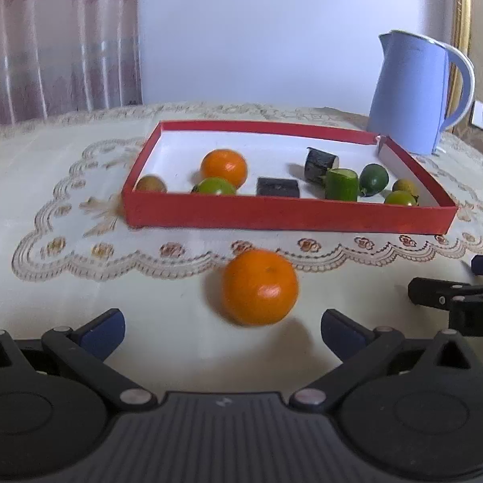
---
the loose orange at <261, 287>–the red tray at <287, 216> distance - 3.6in.
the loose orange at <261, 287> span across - 1.6in.
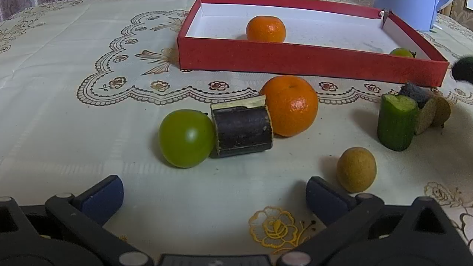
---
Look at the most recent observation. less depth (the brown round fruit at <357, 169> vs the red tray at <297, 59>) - The brown round fruit.
